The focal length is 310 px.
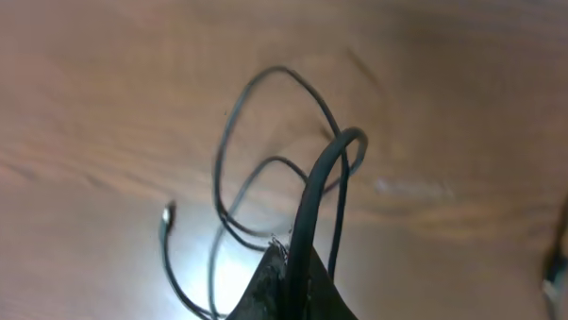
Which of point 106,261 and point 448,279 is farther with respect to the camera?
point 106,261

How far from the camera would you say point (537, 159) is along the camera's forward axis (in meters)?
0.302

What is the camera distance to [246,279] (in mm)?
327

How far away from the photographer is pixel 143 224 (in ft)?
1.089

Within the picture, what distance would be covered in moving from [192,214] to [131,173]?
0.265 feet

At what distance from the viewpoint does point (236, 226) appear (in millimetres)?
325

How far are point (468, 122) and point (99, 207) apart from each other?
1.312 ft

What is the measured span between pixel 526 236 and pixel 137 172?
0.409m

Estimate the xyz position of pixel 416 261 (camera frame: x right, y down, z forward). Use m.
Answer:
(0.137, 0.104, 0.314)

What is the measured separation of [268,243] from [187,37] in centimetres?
23.3

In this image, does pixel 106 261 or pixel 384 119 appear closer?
pixel 384 119

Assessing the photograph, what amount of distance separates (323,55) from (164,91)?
0.170m

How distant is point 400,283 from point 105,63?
1.281 ft

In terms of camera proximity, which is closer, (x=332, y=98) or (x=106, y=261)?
(x=332, y=98)

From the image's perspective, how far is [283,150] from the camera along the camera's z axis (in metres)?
0.319

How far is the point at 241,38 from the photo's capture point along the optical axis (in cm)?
31.7

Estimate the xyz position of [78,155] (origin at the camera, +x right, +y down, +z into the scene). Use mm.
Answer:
(-225, -5, 334)

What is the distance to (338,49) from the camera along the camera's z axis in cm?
31.1

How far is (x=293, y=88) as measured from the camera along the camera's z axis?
1.036 feet

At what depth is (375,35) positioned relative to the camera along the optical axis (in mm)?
308

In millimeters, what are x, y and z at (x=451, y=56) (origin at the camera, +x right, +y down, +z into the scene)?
(167, -104, 304)
